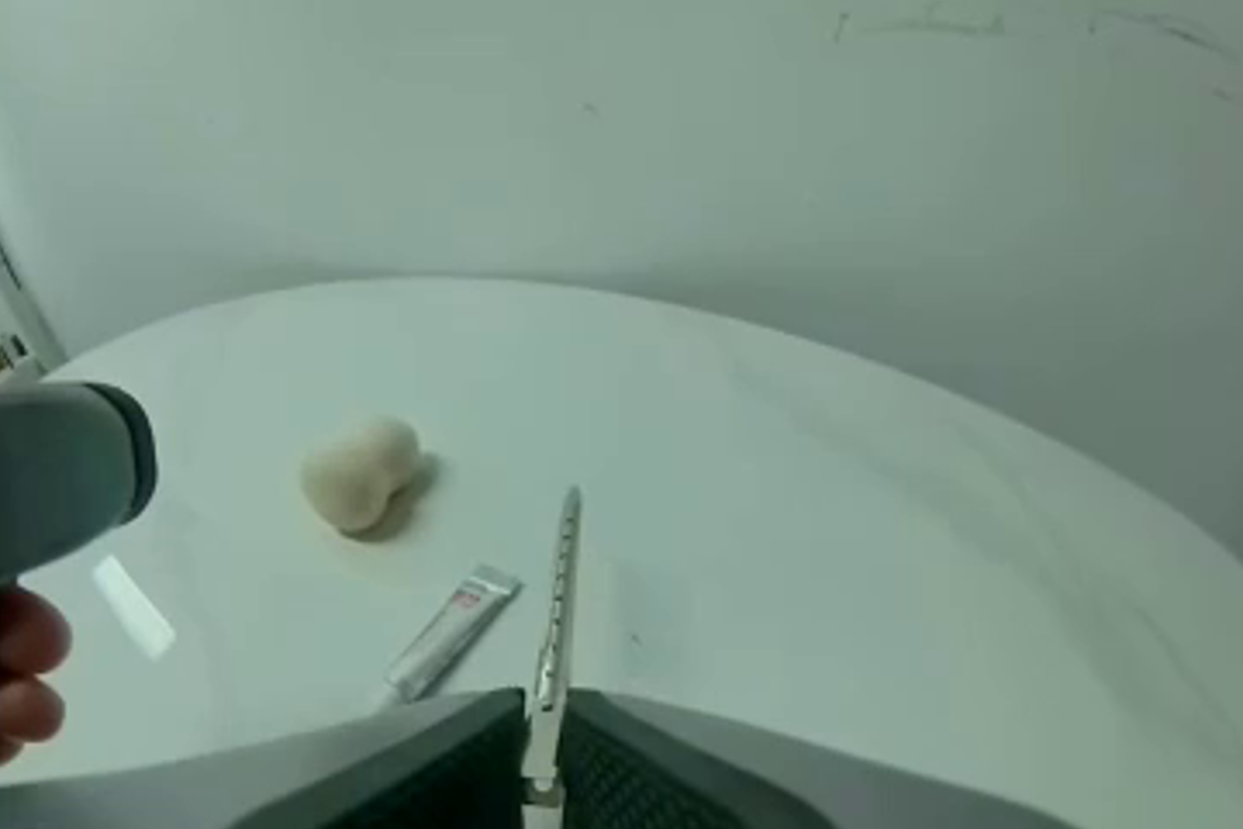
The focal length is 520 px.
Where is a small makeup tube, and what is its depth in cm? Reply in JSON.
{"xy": [454, 633], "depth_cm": 18.2}
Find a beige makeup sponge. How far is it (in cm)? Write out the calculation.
Location: (364, 478)
Edges: (320, 513), (408, 425)
Size in pixels = √((408 − 320)² + (513 − 425)²) = 124 px
Physical size ≈ 5.4 cm
Distance = focal length × physical size / size in pixels = 520 × 5.4 / 124 = 22.6 cm
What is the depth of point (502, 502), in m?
0.232
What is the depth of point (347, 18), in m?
0.349
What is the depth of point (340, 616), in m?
0.197
